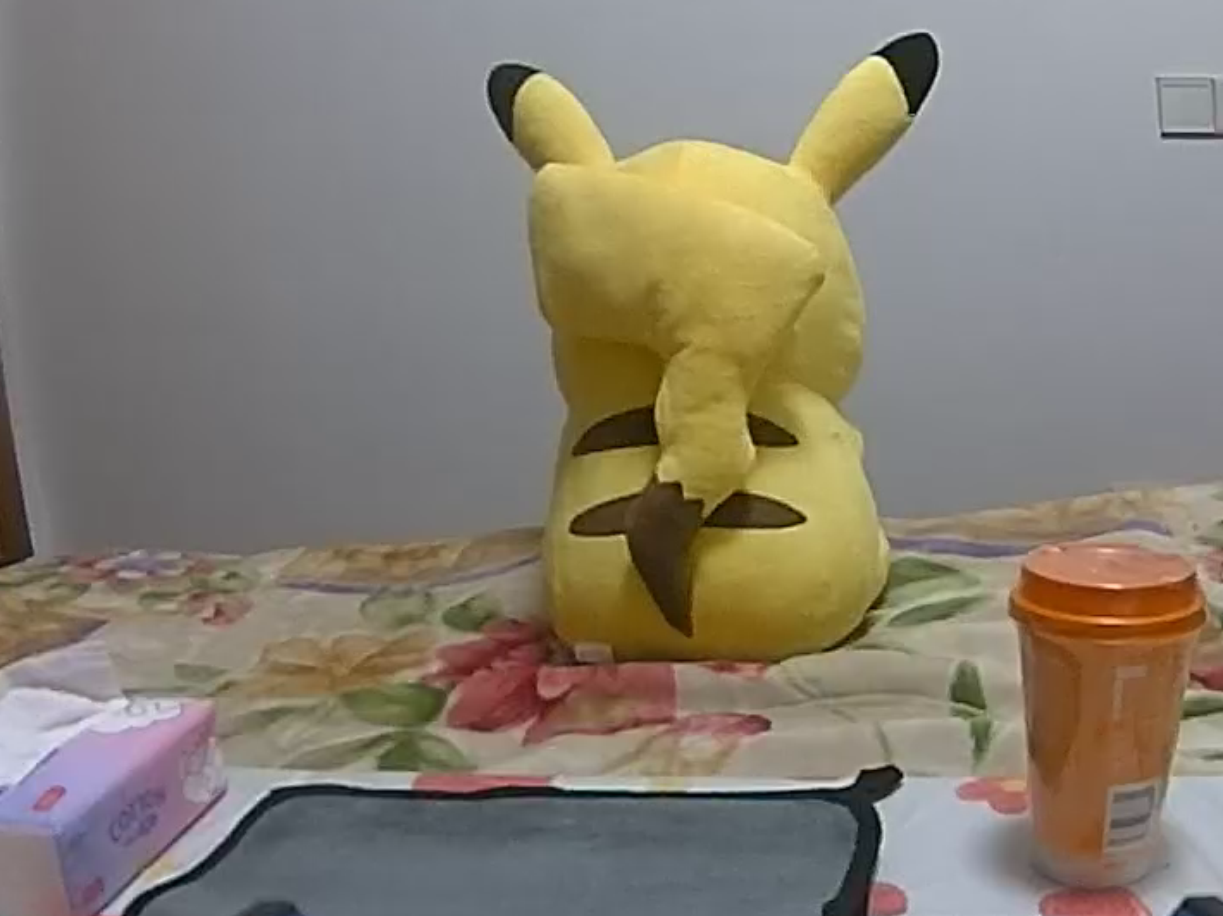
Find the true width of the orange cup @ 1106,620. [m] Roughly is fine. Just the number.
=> 0.06
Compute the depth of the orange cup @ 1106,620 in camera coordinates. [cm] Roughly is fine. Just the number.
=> 47
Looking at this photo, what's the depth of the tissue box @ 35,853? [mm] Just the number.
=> 486
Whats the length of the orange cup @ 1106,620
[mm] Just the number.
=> 141
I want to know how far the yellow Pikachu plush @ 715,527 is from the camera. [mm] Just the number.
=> 803
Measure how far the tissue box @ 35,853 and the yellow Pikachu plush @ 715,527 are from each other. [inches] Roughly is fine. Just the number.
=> 18
